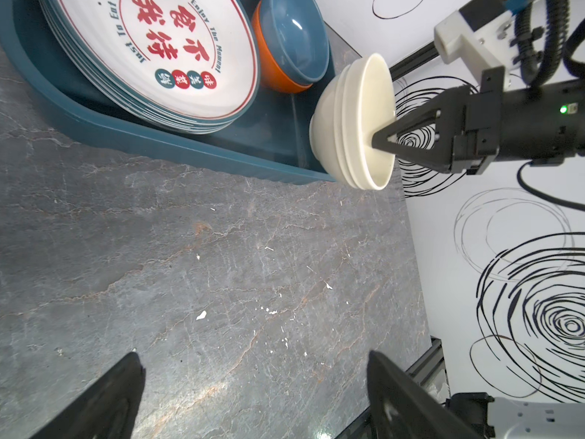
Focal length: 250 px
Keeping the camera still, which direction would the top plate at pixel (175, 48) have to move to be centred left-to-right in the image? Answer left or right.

right

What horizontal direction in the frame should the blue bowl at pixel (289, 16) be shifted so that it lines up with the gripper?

left

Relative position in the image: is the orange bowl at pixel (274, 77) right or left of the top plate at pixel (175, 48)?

right

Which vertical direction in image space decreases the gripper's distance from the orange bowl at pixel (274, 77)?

up

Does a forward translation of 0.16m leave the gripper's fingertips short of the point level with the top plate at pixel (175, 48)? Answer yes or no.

Yes

